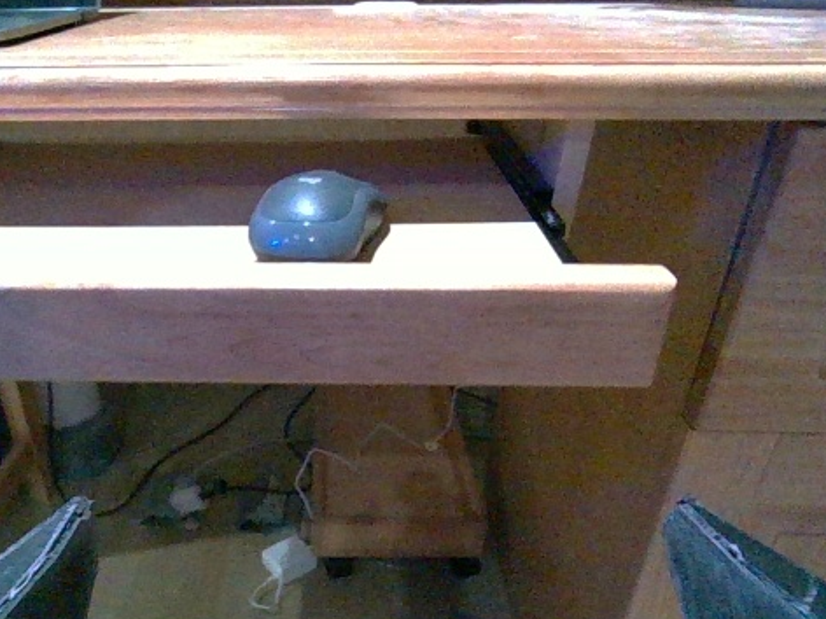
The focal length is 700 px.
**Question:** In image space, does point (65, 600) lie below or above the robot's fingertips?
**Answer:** below

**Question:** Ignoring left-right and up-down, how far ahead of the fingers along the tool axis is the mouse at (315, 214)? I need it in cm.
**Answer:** 22.4

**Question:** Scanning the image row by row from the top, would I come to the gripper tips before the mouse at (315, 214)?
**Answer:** no

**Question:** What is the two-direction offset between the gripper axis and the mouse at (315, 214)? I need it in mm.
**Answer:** 10 to the left, 24 down

